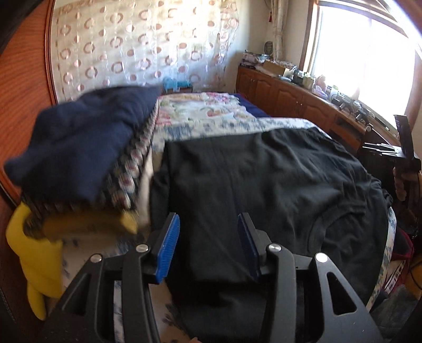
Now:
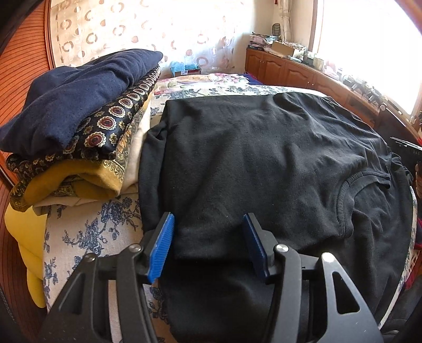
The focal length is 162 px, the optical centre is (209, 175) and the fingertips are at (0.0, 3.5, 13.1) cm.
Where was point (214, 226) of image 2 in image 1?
[212, 255]
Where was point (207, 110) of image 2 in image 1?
[204, 154]
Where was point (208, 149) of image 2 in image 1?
[205, 194]
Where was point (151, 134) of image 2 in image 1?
[156, 179]
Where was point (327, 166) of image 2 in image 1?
[304, 206]
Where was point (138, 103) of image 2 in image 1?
[145, 153]
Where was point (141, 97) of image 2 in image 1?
[147, 145]
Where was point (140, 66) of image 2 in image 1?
[144, 111]
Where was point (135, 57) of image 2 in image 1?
[139, 100]
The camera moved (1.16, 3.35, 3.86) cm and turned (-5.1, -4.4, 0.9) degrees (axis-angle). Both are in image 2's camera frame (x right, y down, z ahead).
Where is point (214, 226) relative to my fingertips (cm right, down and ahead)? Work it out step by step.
In image 1: (212, 255)
Lens distortion: too large to triangulate
Estimated depth: about 11.0 cm
Right of the camera = (x - centre x) * depth / focal length = (214 - 209) * 11.0 / 162 = 0.3 cm
Down from the camera = (y - centre y) * depth / focal length = (226 - 175) * 11.0 / 162 = 3.5 cm
From the fingertips = (right, down, depth) - fingertips = (0.3, 3.5, 11.0) - (0.0, 3.5, 13.1) = (0.3, 0.0, -2.1) cm
If I closed now, would that point be between the fingertips? yes
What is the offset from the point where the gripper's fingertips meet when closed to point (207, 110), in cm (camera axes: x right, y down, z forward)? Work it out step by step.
In image 1: (204, 154)
Lens distortion: too large to triangulate
Estimated depth: about 20.7 cm
Right of the camera: about -0.3 cm
Down from the camera: about -8.7 cm
From the fingertips = (right, down, depth) - fingertips = (-0.3, -8.7, 20.7) - (0.0, 3.5, 13.1) = (-0.3, -12.2, 7.6) cm
If I closed now, would that point be between the fingertips? no
